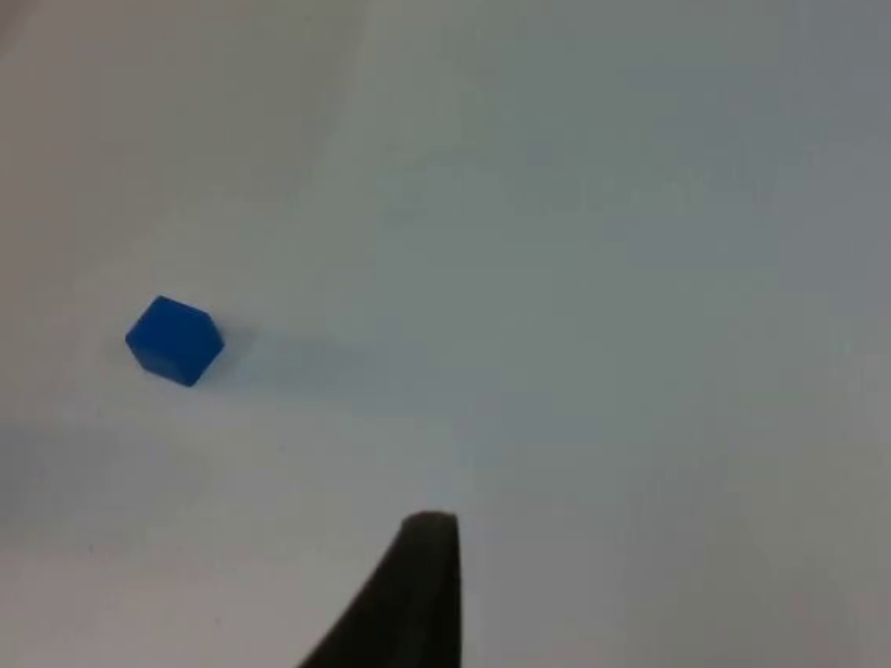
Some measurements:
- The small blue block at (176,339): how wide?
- 38 mm.
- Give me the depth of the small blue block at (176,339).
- 456 mm.
